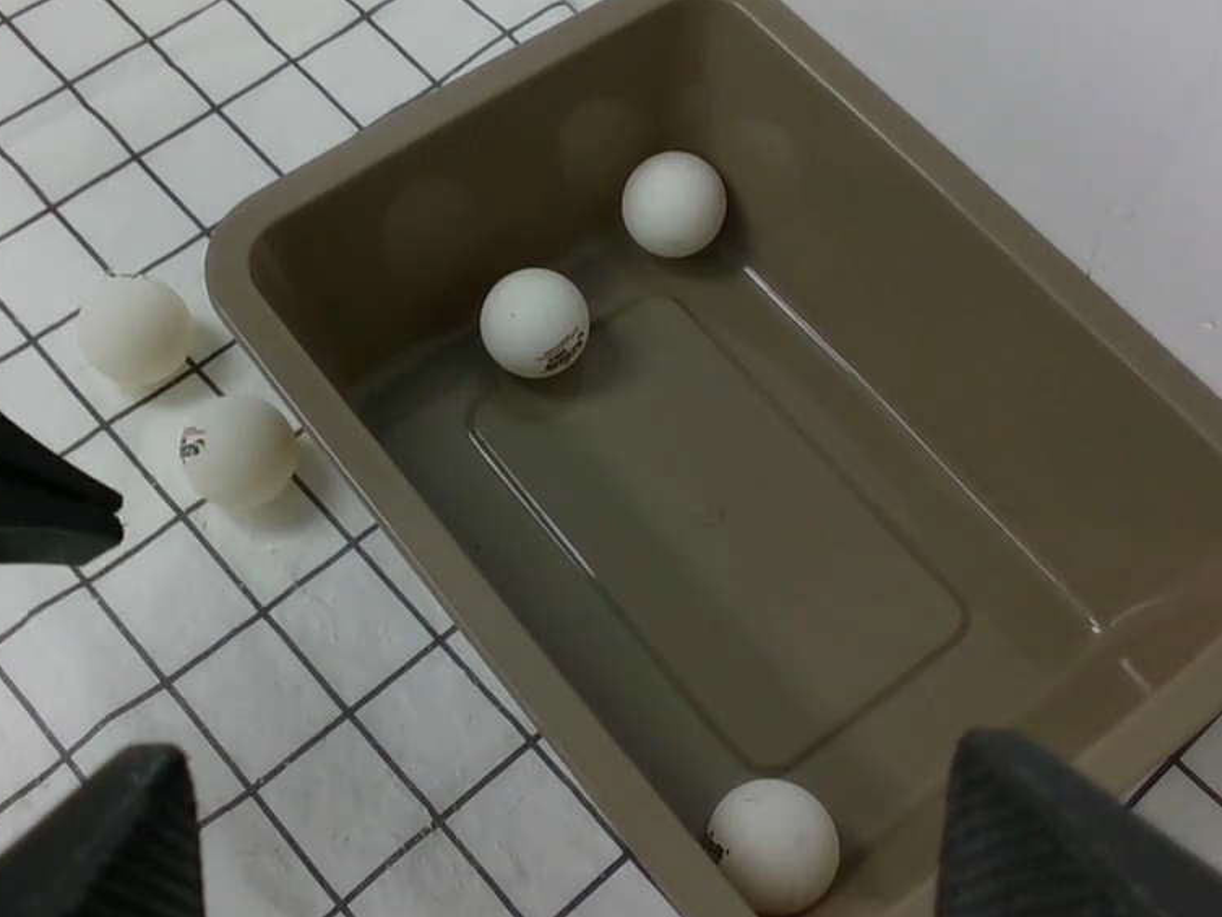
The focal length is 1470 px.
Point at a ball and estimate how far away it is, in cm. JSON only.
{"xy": [671, 189], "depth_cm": 55.7}
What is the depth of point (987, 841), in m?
0.108
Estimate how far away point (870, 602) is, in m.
0.521
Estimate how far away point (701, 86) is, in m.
0.556
